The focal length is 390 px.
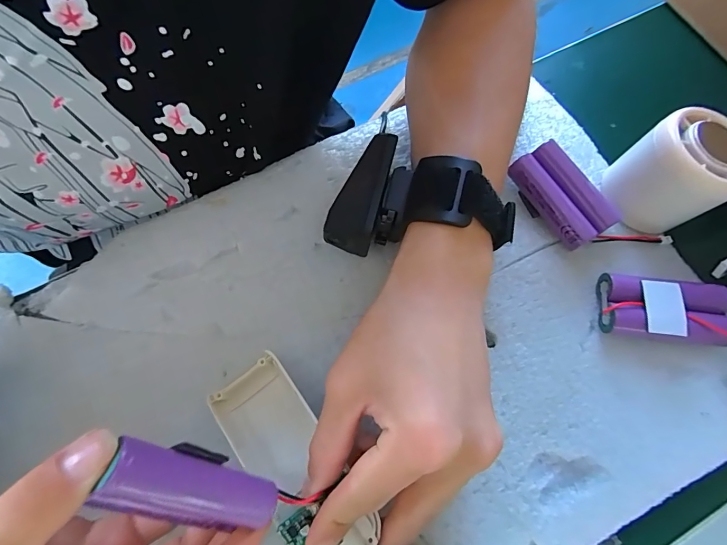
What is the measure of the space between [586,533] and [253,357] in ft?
0.655

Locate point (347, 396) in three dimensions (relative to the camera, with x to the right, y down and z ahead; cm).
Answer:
(-0.7, 5.3, 16.9)

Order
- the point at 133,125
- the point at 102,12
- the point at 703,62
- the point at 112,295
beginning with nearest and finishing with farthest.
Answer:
1. the point at 102,12
2. the point at 133,125
3. the point at 112,295
4. the point at 703,62

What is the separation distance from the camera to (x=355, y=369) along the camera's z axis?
0.556ft

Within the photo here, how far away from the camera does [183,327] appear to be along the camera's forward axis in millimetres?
231

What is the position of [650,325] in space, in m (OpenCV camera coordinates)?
(0.157, 0.029, 0.214)

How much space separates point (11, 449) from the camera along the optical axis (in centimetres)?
21.1

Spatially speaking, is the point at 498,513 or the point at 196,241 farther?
the point at 196,241

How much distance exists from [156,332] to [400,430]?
0.162m

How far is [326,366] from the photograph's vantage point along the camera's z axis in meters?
0.228

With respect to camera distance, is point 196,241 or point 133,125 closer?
point 133,125

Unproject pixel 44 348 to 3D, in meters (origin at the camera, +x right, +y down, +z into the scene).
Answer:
(-0.185, 0.044, 0.229)

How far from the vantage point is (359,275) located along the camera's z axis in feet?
0.799

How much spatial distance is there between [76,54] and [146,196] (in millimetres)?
75

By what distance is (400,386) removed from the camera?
152mm

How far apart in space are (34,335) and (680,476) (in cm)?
36.9

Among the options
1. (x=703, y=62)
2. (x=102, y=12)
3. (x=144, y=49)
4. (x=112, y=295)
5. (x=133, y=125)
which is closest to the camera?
(x=102, y=12)

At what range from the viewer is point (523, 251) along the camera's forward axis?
0.803ft

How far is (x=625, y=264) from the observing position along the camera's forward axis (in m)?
0.242

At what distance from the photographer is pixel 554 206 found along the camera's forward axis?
0.790 feet

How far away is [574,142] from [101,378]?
0.335 meters

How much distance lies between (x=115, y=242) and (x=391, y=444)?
207 millimetres

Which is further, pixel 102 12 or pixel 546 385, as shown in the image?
pixel 546 385
